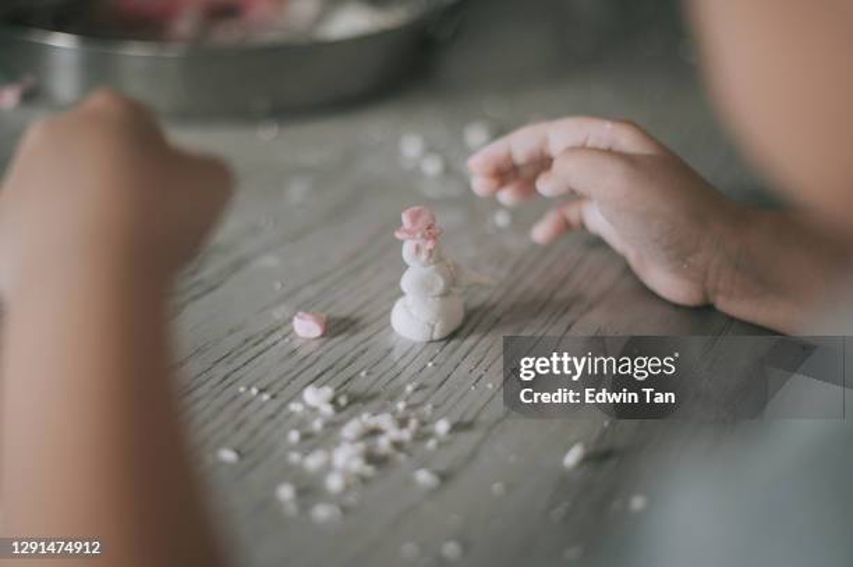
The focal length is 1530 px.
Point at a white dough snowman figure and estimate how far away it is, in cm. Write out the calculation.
Location: (429, 282)
Endpoints: (421, 206), (435, 339)
Size in the image = √((435 − 421)² + (339 − 206)²) = 134 px
Actual size ≈ 4.1 cm
Depth = focal length × actual size / size in the image = 1530 × 4.1 / 134 = 46.8 cm
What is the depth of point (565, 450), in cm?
43.4
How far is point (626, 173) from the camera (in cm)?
47.0
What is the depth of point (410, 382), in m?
0.46
